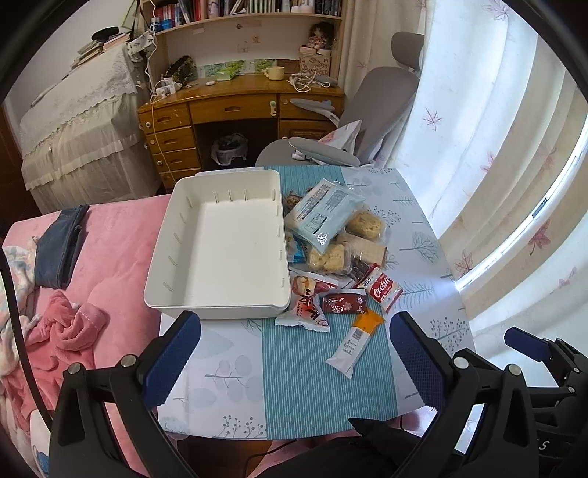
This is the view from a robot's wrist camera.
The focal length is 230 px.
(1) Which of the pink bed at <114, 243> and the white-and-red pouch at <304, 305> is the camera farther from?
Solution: The pink bed.
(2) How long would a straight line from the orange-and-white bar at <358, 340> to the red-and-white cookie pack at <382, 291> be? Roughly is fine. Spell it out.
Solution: Eleven centimetres.
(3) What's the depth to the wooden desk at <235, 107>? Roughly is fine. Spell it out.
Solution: One hundred one centimetres.
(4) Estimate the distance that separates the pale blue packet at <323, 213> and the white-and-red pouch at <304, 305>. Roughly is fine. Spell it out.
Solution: Nineteen centimetres.
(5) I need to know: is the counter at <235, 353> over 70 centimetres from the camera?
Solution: No.
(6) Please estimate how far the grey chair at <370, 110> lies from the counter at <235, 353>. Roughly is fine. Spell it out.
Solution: Eighty-nine centimetres.
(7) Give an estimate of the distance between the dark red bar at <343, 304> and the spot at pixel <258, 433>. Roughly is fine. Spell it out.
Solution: Twenty-eight centimetres.
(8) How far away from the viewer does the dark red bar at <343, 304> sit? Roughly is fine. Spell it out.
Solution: Forty centimetres.
